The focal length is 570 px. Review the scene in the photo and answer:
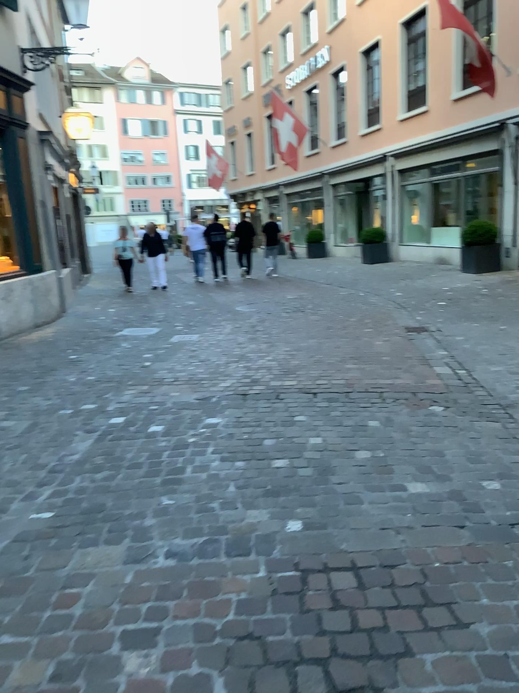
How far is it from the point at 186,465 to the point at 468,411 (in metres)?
1.84

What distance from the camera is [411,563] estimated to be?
210 centimetres

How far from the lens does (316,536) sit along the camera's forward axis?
2311 mm

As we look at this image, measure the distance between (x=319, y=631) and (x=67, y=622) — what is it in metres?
0.82

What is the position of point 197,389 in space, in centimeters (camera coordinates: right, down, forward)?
(-48, 40, 446)

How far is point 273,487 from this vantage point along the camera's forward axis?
2.76 meters

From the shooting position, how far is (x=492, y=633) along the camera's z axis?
1.72 meters

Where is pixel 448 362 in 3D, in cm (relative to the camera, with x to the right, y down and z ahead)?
(163, 20, 489)

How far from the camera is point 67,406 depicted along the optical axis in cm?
423

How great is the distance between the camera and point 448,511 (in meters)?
2.46

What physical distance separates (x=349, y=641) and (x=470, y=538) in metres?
0.79

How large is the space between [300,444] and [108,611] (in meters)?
1.57

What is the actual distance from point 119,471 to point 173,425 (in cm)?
70

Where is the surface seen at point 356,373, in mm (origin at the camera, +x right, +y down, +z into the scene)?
(807, 284, 4695)

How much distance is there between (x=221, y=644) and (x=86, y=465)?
1.65m

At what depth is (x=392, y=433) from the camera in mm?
3367

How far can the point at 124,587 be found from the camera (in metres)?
2.05

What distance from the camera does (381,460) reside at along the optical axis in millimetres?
3000
